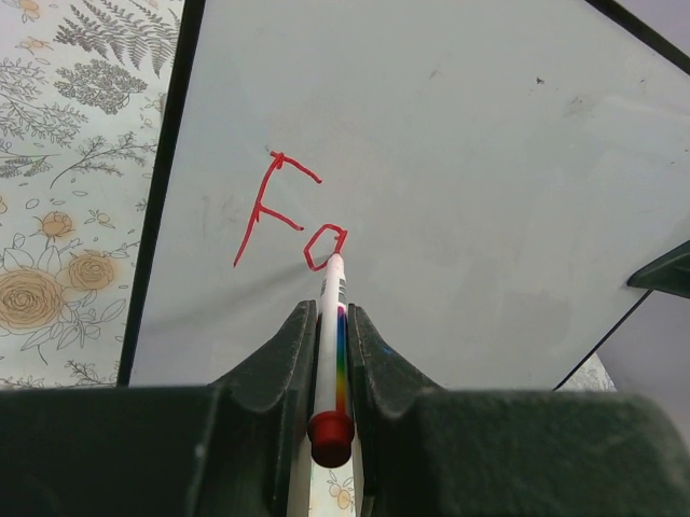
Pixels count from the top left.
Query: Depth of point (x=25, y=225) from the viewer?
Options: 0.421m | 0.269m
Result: 0.269m
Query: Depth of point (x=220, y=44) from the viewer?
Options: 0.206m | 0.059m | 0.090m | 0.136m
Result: 0.136m
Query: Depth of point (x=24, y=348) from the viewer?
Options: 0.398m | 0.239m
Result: 0.239m
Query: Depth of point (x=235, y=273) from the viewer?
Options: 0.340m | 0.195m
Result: 0.195m
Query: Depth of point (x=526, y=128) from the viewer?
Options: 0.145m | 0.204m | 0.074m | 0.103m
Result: 0.204m
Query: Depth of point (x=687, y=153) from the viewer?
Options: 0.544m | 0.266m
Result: 0.266m
